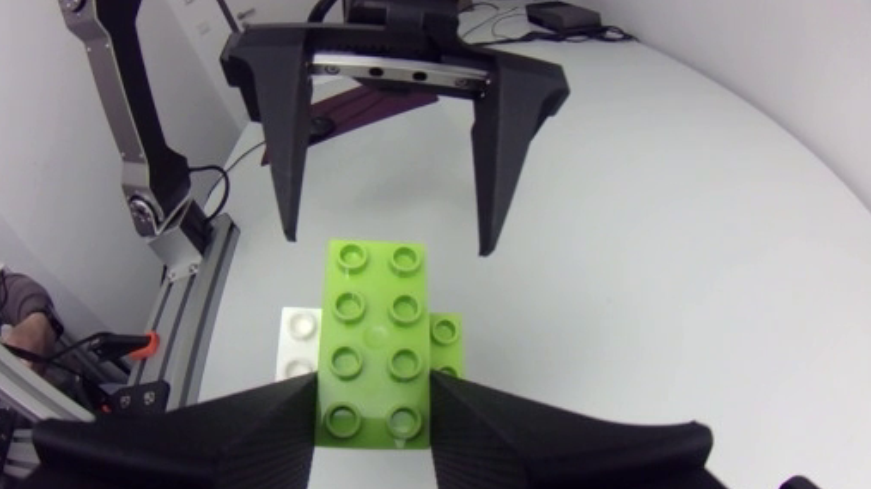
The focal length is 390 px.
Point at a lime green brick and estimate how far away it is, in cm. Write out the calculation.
Pixel: (377, 323)
Endpoints: (320, 343), (430, 345)
Span in pixels = sqrt((430 - 320)^2 + (345 - 343)^2) = 110 px
True span: about 3.3 cm
Distance from the camera = focal length * true span / span in pixels = 390 * 3.3 / 110 = 11.7 cm
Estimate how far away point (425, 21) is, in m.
0.14
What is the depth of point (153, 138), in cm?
35.1
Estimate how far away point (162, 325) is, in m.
0.39
